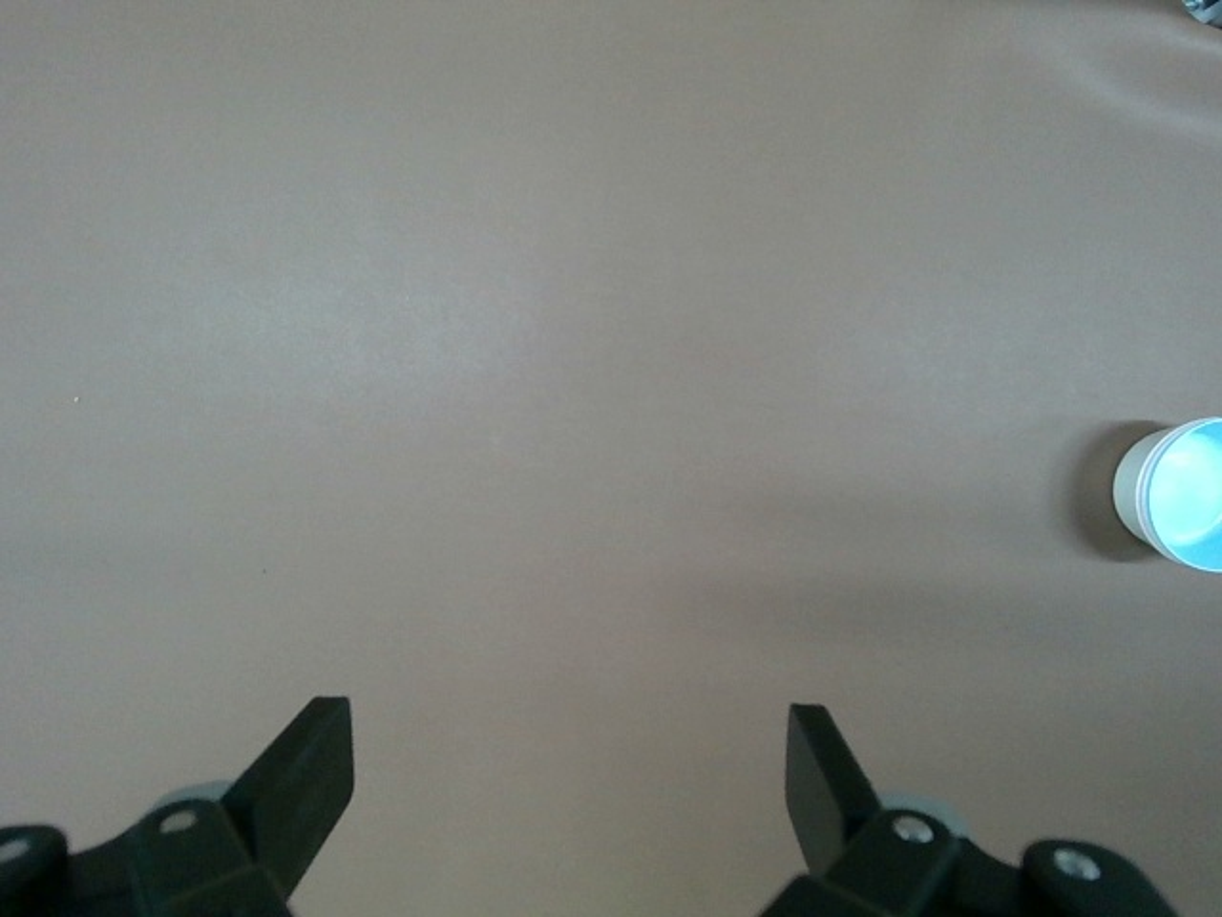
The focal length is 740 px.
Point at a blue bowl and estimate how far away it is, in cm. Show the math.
Location: (1182, 493)
Edges: (1166, 430), (1166, 556)
Size in pixels = 556 - 430 = 126 px
True size: about 9.9 cm
Depth = focal length * true size / size in pixels = 740 * 9.9 / 126 = 58.1 cm
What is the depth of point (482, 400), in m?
0.605
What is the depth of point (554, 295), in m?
0.601
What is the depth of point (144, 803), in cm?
62.5
